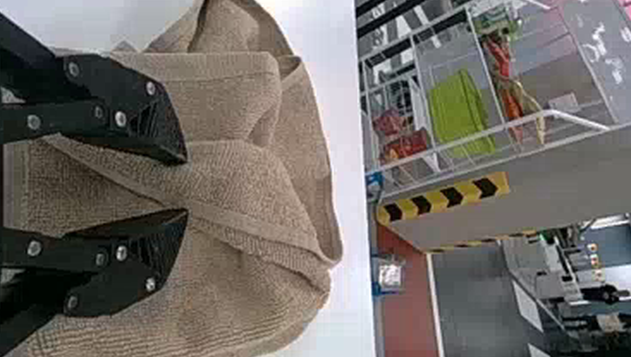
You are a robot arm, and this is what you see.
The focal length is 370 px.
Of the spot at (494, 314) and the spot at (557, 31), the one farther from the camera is the spot at (494, 314).
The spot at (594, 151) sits 1.84 metres from the camera.
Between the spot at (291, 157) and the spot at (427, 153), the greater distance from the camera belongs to the spot at (427, 153).
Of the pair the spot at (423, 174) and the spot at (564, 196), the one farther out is the spot at (564, 196).
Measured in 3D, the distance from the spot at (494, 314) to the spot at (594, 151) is 3.02 metres.
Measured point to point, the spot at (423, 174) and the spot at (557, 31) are 1.11 metres apart.
